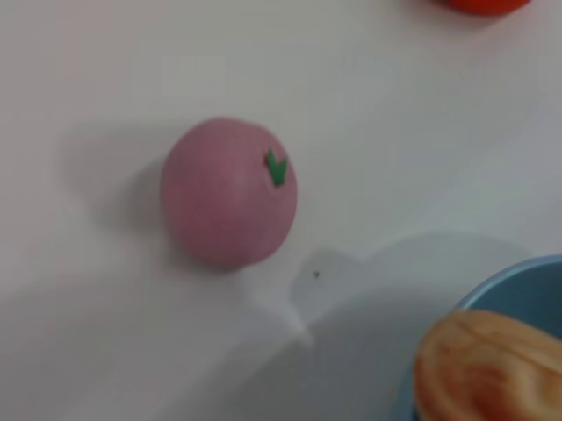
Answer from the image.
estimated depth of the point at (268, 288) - 0.246 m.
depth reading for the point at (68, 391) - 0.225 m.
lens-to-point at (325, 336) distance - 0.243 m.
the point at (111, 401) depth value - 0.226 m.
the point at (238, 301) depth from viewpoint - 0.243 m.
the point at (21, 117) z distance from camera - 0.257 m.
